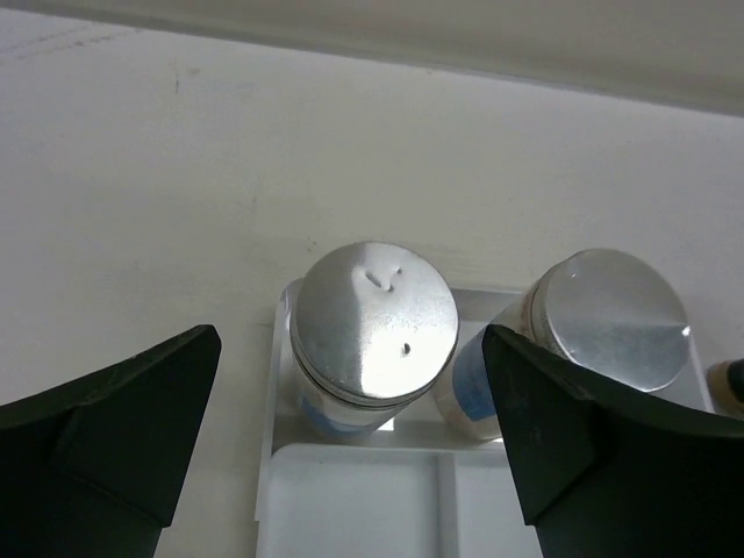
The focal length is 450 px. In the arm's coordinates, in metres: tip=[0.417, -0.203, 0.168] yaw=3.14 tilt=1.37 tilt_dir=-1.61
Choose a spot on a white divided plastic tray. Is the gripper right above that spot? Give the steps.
White divided plastic tray: at (350, 512)
Going straight down, the gripper lands at: (348, 336)
Gap right in the image ≈ 0.022 m
Gap up in the image ≈ -0.049 m
Image right, in the arm's axes = (cos(yaw), sin(yaw)) = (cos(3.14), sin(3.14)) = (-1.000, 0.002)
Image up, in the arm's axes = (-sin(yaw), cos(yaw)) = (-0.002, -1.000)
Move = gap right × image right + gap up × image up = 0.022 × (-1.000, 0.002) + (-0.049) × (-0.002, -1.000) = (-0.022, 0.049) m
New position = tip + move = (0.417, -0.203) + (-0.022, 0.049) = (0.395, -0.154) m
Length of the move = √((-0.022)² + 0.049²) = 0.054 m
Lined up (within 0.02 m)? 0.054 ≥ 0.02, so no
